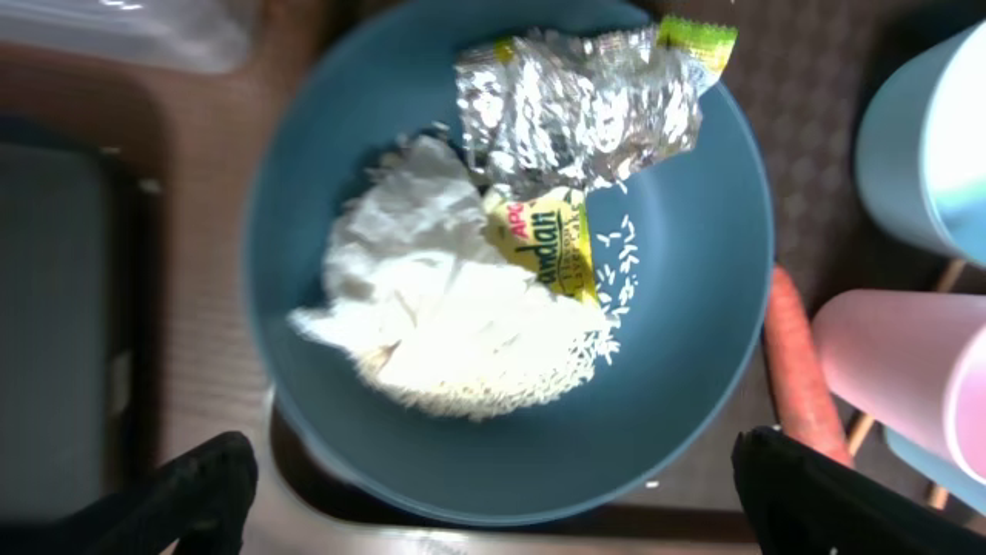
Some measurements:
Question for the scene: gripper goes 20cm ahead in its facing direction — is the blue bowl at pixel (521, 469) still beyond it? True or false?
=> False
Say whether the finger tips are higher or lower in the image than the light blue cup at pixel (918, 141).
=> Lower
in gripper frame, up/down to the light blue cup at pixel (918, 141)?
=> Up by 3.2cm
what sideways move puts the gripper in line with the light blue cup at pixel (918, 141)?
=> Right by 18.1cm
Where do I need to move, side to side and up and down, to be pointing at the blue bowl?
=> Right by 1.1cm, down by 9.7cm
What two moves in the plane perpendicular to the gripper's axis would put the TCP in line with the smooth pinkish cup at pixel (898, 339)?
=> Right by 17.4cm, down by 4.6cm
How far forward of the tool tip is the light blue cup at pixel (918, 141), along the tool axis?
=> 14.6cm
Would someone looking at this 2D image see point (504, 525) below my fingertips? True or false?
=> True
